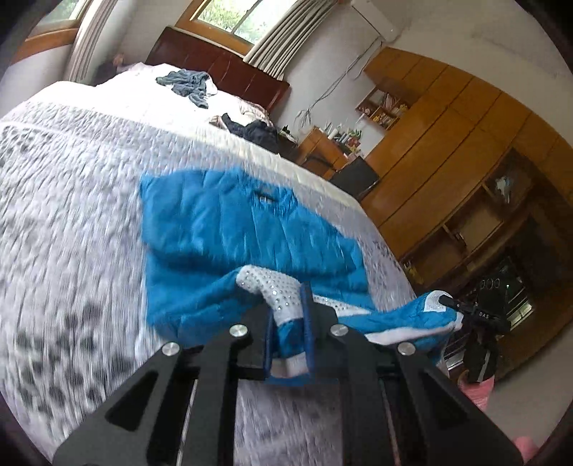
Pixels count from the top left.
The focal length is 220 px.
What's the depth of the spot at (164, 143) in this frame?
A: 8 inches
B: 17 inches
B
20 inches — is the spot at (216, 237) closer than that to the camera?
A: Yes
B: No
A
Please tell me the depth of the spot at (340, 197) as seen from the camera.
A: 18 inches
B: 38 inches
B
Depth of the spot at (191, 68) from the viewer?
A: 155 inches
B: 72 inches
B
distance from camera to the spot at (248, 316)?
A: 1 inch
B: 4 inches
C: 2 inches
B
